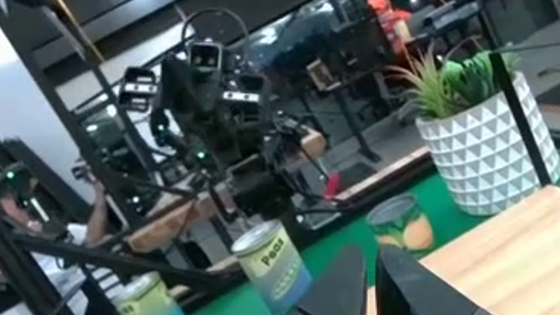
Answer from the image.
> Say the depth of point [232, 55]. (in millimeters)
About 621 mm
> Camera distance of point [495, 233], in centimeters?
About 39.0 cm
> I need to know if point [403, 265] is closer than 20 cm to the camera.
Yes
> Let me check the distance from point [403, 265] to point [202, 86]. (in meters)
About 0.537 m
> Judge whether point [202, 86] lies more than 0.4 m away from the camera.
Yes
